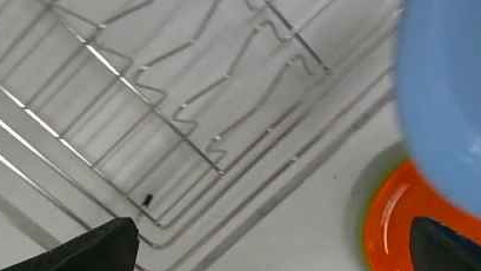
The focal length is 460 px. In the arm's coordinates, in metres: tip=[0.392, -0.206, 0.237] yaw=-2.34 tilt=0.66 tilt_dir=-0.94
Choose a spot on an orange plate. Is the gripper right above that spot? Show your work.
Orange plate: pixel (403, 198)
Going straight down, the gripper lands at: (244, 129)
Error right in the image ≈ 0.131 m
Error up in the image ≈ -0.062 m
Image right, in the arm's axes = (cos(yaw), sin(yaw)) = (cos(-2.34), sin(-2.34)) = (-0.696, -0.718)
Image up, in the arm's axes = (-sin(yaw), cos(yaw)) = (0.718, -0.696)
Move = error right × image right + error up × image up = 0.131 × (-0.696, -0.718) + (-0.062) × (0.718, -0.696) = (-0.136, -0.051) m
New position = tip + move = (0.392, -0.206) + (-0.136, -0.051) = (0.256, -0.257) m
Distance to move = √((-0.136)² + (-0.051)²) = 0.145 m
Lined up (within 0.02 m)? 0.145 ≥ 0.02, so no
